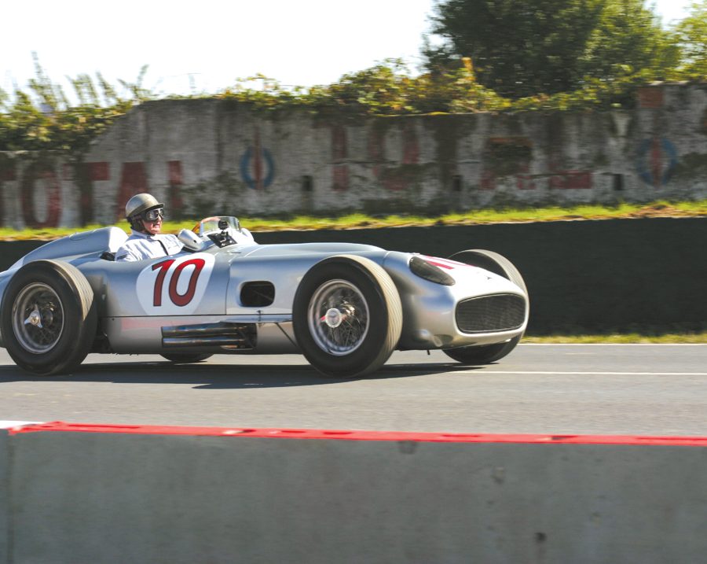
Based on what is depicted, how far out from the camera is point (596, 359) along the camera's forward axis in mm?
17312

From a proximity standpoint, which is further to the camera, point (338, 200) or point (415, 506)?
point (338, 200)

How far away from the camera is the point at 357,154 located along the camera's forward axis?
127 ft

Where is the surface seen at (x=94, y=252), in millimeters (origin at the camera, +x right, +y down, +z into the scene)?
(-2117, -238, 15922)

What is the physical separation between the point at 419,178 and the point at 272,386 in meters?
24.5

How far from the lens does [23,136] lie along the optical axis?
4506 centimetres

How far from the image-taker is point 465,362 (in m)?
15.8

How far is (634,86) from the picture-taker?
39.9 meters

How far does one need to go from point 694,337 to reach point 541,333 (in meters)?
2.25

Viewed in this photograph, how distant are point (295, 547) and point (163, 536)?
480 millimetres

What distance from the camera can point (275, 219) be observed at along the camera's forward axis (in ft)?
129

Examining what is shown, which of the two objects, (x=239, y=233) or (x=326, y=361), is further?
(x=239, y=233)

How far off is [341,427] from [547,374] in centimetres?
494

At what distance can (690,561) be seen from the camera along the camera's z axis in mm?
5160

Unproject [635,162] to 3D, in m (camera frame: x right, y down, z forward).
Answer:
(5.34, -2.26, 36.91)

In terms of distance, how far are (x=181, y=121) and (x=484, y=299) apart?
27.4 m

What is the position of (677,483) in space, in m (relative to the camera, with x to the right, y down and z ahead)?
(0.86, 0.53, 5.18)

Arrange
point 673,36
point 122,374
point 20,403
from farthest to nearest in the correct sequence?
1. point 673,36
2. point 122,374
3. point 20,403

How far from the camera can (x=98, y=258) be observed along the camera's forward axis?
15.7 meters

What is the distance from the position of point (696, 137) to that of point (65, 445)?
103 ft

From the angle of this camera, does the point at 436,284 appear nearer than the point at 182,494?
No

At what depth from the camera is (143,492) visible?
237 inches

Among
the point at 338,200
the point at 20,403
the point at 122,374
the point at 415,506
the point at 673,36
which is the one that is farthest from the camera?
the point at 673,36
